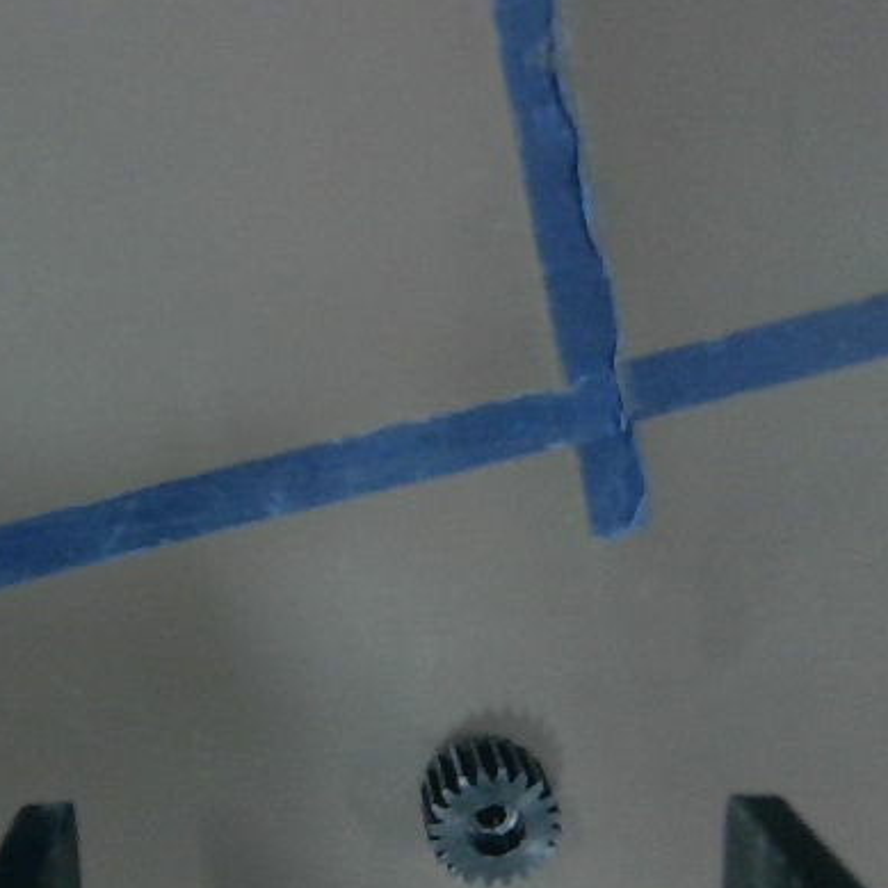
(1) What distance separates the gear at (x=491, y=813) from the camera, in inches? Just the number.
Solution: 7.0
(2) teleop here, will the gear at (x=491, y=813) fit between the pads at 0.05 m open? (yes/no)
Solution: yes
